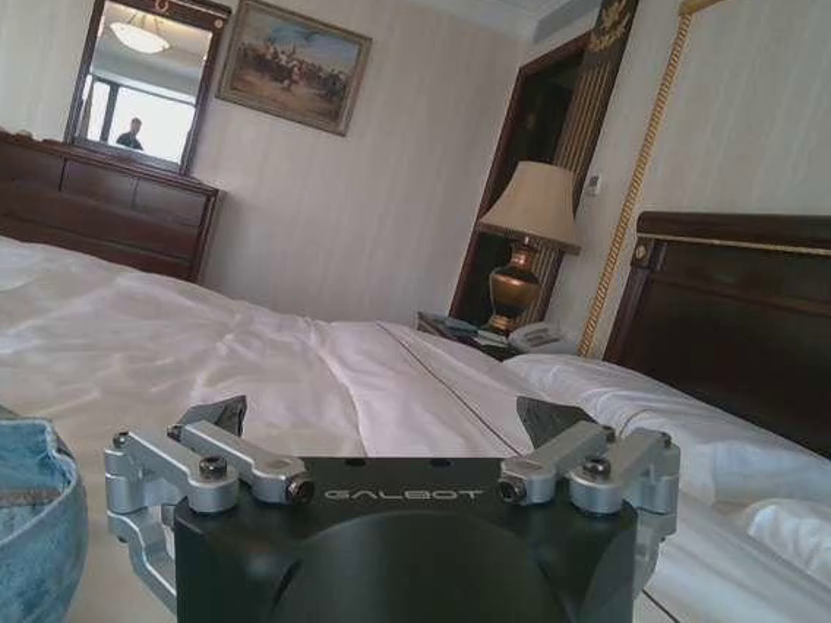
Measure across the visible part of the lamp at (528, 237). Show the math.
True size: about 56.3 cm
Edges: (522, 161), (534, 298)
Size in pixels = sqrt((534 - 522)^2 + (298 - 161)^2) = 138 px
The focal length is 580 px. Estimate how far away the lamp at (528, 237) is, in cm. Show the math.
Distance from the camera = focal length * true size / size in pixels = 580 * 56.3 / 138 = 236.6 cm
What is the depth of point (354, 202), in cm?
353.0
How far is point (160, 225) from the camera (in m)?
2.928
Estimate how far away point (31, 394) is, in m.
0.612
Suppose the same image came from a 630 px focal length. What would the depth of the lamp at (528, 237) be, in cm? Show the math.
Distance from the camera = focal length * true size / size in pixels = 630 * 56.3 / 138 = 257.0 cm
